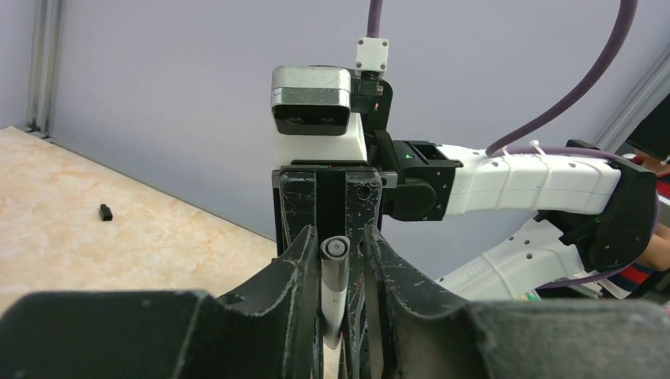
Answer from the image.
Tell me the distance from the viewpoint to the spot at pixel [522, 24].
about 0.576 m
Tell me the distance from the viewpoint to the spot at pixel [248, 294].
about 0.076 m
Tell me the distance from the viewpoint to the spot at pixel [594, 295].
about 1.179 m
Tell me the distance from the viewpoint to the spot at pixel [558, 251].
about 0.375 m
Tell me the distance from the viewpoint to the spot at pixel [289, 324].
about 0.073 m
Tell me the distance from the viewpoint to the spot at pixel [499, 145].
about 0.306 m
